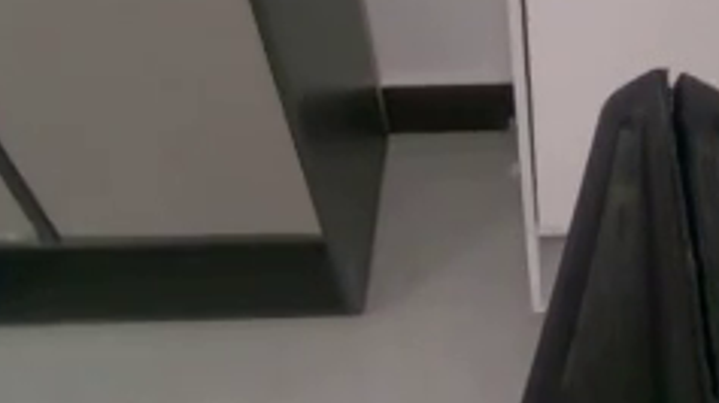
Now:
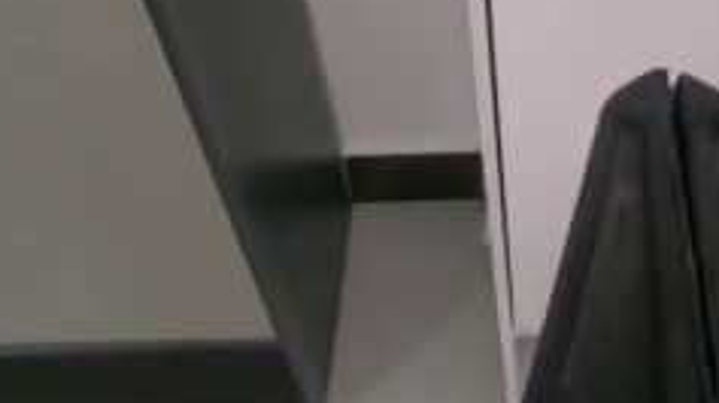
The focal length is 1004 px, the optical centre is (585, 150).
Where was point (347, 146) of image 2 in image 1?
[384, 78]
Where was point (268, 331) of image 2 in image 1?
[315, 229]
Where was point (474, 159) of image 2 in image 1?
[502, 92]
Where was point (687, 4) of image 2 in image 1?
out of view
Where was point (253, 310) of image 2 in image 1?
[302, 206]
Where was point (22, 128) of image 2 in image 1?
[107, 20]
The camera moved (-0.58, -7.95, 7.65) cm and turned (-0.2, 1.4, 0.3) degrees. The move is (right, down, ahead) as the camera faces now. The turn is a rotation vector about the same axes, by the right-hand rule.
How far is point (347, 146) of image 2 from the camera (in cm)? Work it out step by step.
In image 1: (384, 78)
Lens distortion: small
With the camera's turn undone = (384, 78) rotated by (0.2, -1.4, -0.3) degrees = (358, 75)
Disparity in y = 75 − 146 = -71 px
Pixels from centre = 75 − 150 = -75 px
Depth = (focal length × move down − pixels from centre × move ahead) / disparity = (1004 × (-7.95) − (-75) × 7.65) / (-71) = (-7981.8 − (-573.75)) / (-71) = -7408.05 / (-71) = 104.3 cm
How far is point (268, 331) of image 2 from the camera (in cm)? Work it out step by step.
In image 1: (315, 229)
Lens distortion: small
With the camera's turn undone = (315, 229) rotated by (0.2, -1.4, -0.3) degrees = (289, 227)
Disparity in y = 227 − 331 = -104 px
Pixels from centre = 227 − 150 = 77 px
Depth = (focal length × move down − pixels from centre × move ahead) / disparity = (1004 × (-7.95) − 77 × 7.65) / (-104) = (-7981.8 − 589.05) / (-104) = -8570.85 / (-104) = 82.4 cm
